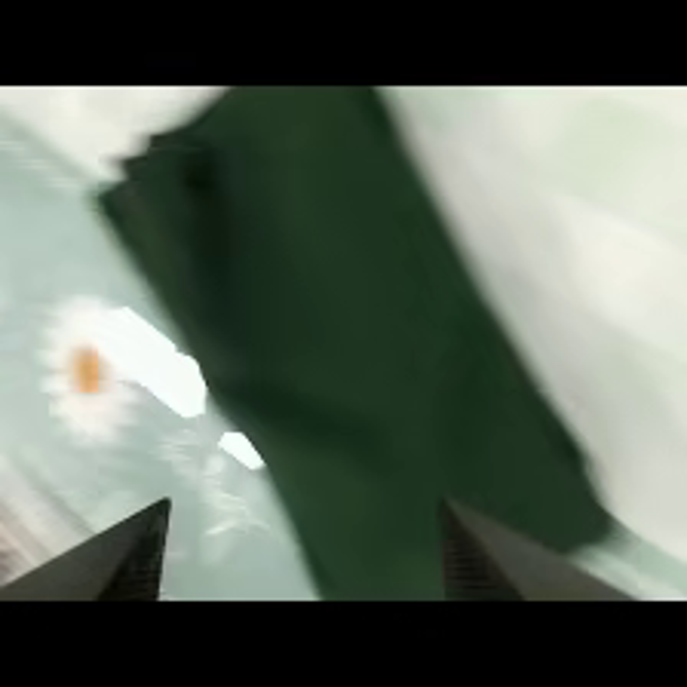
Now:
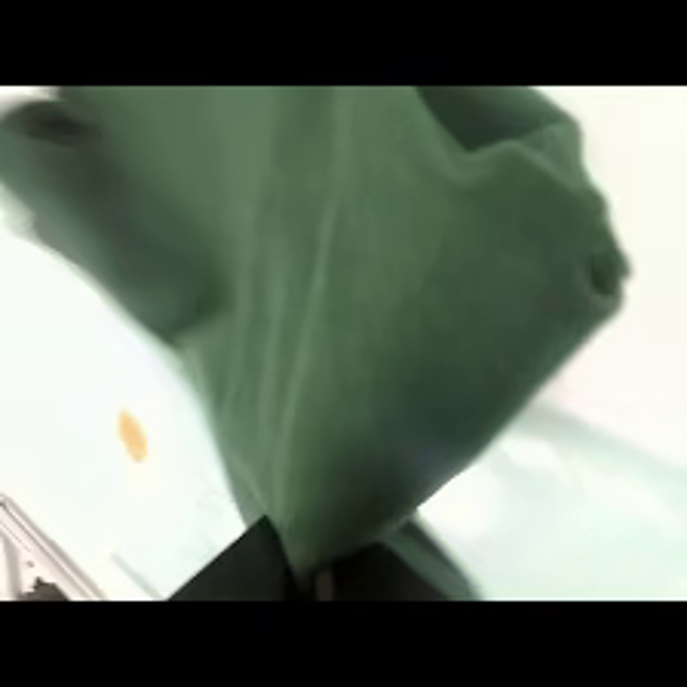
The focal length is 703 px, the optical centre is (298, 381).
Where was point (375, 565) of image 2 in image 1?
on the gripper
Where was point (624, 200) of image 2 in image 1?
[495, 274]
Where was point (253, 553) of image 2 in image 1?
on the gripper
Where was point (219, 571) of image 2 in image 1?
on the gripper
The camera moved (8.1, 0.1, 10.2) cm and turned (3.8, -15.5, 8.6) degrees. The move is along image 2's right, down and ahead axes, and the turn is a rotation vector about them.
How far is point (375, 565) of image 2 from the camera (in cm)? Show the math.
In image 1: it moves with the camera, so can't triangulate
Depth by eye ≈ 14.8 cm
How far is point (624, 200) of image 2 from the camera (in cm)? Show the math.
In image 1: (495, 274)
Lens distortion: small
Without the rotation = (495, 274) rotated by (-3.8, 15.5, -8.6) degrees = (701, 265)
Parallax in x = 701 - 624 = 77 px
Pixels from centre = 701 - 298 = 403 px
Depth = (focal length * move right - pixels from centre * move ahead) / parallax = (703 * 8.1 - 403 * 10.2) / 77 = (5694.3 - 4110.6) / 77 = 1583.7 / 77 = 20.6 cm
